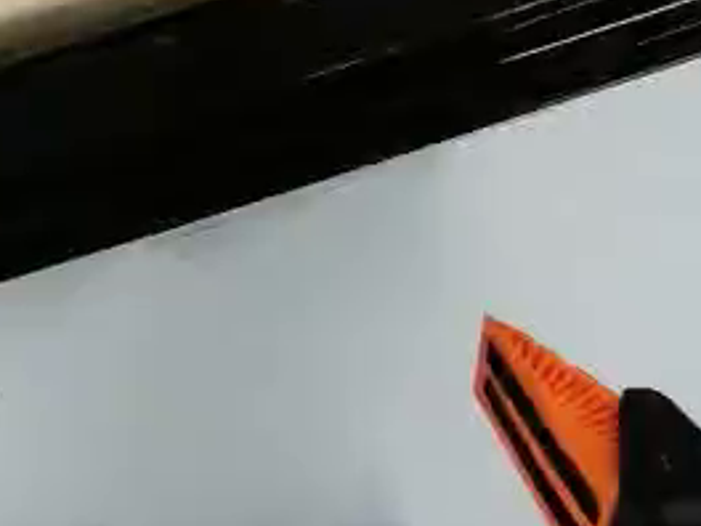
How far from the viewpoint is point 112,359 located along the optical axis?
34.91 inches

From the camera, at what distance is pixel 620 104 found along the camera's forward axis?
970 mm

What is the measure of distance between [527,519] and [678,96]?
24.83 inches

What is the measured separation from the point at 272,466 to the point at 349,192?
15.93 inches

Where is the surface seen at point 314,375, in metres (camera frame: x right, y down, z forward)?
(-0.055, 0.159, 0.934)

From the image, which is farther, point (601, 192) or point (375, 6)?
point (601, 192)

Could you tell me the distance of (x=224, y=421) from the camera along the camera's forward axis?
0.92 m

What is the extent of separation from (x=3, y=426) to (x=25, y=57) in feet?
2.98

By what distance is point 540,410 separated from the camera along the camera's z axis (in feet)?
0.52

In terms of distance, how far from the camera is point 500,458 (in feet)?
3.23

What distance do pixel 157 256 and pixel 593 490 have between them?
0.81 metres

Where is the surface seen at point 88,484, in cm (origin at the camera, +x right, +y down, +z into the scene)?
(-37.5, 32.0, 89.4)

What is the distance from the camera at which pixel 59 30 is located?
0.12m

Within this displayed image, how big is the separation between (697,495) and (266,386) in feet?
2.69

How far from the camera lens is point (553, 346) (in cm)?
98.3

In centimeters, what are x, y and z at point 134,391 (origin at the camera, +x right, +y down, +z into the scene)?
(-31.1, 18.6, 89.5)

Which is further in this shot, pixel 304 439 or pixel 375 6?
pixel 304 439

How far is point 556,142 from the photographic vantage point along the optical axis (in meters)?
0.96

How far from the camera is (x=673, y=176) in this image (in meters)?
0.99
